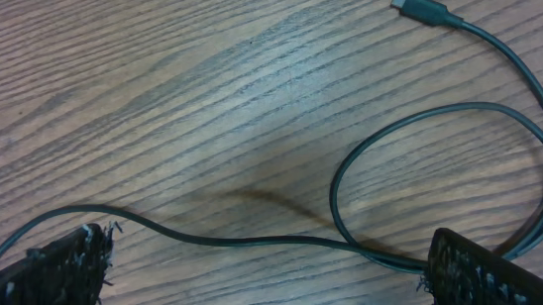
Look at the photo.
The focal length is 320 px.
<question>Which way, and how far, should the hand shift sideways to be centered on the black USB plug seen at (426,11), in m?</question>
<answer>Close to 0.087 m right.</answer>
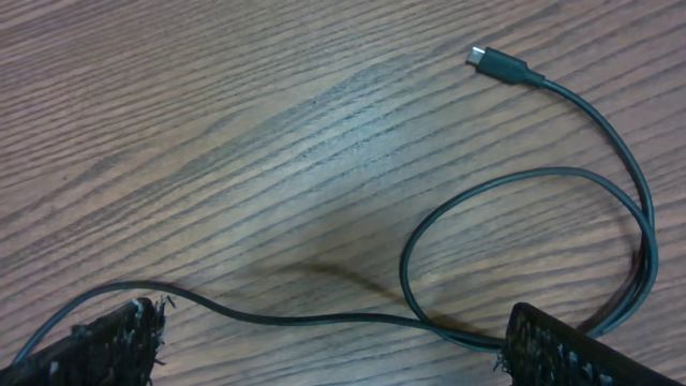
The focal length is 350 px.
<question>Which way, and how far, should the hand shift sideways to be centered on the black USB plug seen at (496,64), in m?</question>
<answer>Close to 0.083 m right.</answer>
